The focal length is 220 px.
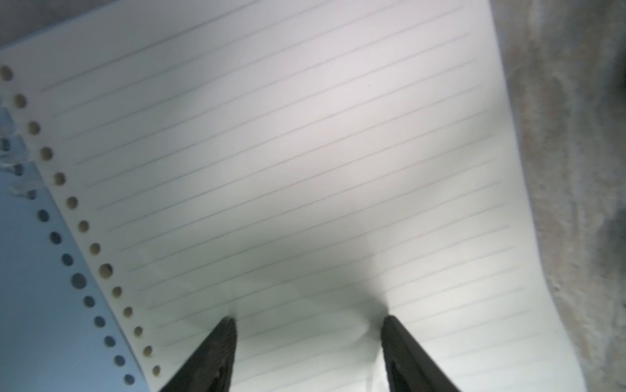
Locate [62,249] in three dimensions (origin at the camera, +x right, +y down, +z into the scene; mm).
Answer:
(-106, 20, 94)

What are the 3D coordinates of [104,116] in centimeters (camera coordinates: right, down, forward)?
(-8.0, -3.0, 8.5)

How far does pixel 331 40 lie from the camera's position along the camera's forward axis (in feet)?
0.26

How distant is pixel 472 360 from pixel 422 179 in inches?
3.21

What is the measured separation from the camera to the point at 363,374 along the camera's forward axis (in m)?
0.10

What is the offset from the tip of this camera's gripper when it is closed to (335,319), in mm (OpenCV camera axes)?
(11, -1, 2)

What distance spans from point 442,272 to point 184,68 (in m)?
0.13

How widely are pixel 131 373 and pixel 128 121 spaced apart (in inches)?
4.22

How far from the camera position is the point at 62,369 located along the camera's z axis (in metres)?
0.10

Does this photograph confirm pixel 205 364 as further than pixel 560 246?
No

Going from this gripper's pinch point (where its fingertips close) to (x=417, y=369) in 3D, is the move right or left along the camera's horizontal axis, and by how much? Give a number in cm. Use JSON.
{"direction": "right", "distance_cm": 3.2}

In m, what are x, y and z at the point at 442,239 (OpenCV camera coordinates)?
(0.055, 0.016, 0.090)

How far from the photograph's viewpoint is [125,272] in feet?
0.31

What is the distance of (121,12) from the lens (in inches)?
3.13

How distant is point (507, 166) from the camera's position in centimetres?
8.5

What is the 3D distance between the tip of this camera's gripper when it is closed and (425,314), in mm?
50

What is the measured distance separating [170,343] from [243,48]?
122 mm

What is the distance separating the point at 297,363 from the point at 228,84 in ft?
0.38

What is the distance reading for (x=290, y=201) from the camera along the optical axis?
0.09m

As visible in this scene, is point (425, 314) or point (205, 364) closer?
point (205, 364)

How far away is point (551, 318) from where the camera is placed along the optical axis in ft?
0.31

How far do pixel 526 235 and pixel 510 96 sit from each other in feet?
0.17

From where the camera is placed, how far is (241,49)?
80 mm

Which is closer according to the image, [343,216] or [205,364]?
[205,364]

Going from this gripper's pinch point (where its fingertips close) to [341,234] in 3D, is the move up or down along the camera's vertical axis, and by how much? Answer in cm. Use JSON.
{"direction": "up", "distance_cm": 3.7}
